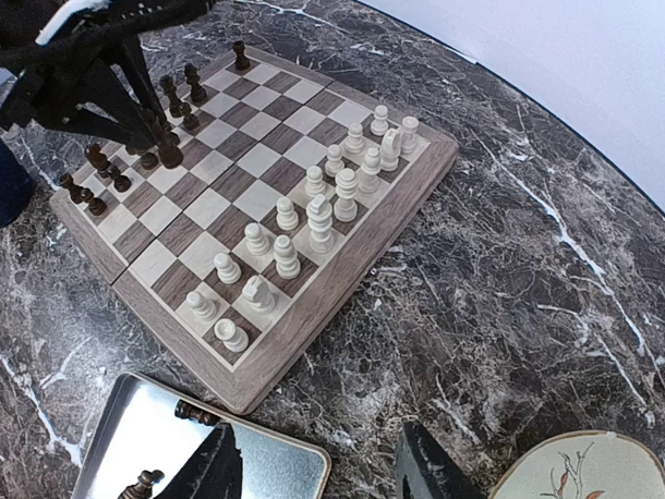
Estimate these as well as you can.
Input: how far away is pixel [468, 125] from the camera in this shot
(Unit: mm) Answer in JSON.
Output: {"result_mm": 365}
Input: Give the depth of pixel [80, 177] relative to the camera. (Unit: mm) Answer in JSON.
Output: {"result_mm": 308}
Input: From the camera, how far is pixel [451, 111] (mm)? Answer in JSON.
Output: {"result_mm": 375}
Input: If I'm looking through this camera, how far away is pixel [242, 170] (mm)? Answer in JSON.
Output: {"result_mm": 304}
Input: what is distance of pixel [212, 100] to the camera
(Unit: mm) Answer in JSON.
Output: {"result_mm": 349}
